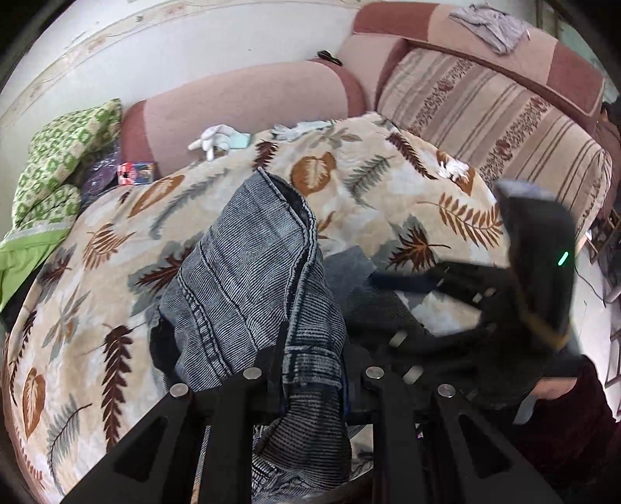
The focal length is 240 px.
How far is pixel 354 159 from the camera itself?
0.484 meters

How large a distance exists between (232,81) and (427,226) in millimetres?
643

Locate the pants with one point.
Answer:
(248,279)

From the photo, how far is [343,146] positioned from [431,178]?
22.4 cm

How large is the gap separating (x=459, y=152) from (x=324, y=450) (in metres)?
0.634

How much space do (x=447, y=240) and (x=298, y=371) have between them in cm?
34.0

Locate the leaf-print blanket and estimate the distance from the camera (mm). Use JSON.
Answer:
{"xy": [388, 182], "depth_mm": 430}

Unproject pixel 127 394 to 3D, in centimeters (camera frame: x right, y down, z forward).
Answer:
(-21.7, 15.3, 19.0)

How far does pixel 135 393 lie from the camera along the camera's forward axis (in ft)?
0.634

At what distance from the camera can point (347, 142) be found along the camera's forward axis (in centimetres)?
54.0

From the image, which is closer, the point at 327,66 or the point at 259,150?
the point at 259,150

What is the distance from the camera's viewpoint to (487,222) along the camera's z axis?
34.9cm

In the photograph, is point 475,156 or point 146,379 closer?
point 146,379

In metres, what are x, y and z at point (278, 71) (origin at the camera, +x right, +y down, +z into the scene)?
(-0.097, -0.608, 0.551)

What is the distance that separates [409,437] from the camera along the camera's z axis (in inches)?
1.88

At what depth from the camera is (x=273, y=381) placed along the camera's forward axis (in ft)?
0.253

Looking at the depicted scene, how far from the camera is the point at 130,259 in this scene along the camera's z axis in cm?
32.6

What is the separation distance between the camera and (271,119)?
579 mm

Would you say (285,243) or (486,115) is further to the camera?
(486,115)
